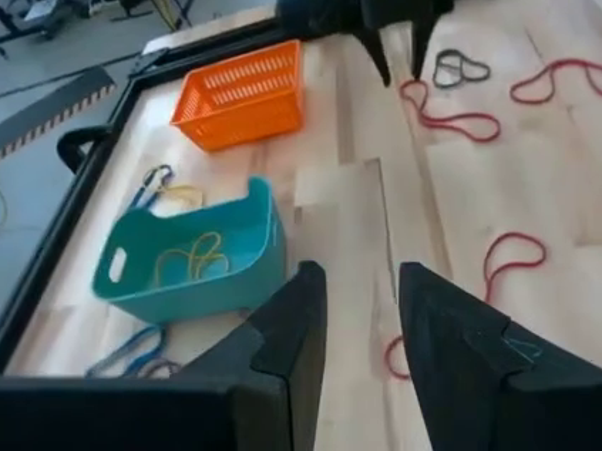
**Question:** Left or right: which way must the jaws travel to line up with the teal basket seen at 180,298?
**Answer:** left

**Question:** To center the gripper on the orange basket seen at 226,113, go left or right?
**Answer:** left

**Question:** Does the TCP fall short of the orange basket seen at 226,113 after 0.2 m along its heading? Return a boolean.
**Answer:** True

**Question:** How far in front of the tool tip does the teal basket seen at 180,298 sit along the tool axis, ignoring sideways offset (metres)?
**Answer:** 0.206

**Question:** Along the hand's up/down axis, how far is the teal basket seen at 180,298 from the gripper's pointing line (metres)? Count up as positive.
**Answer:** -0.133

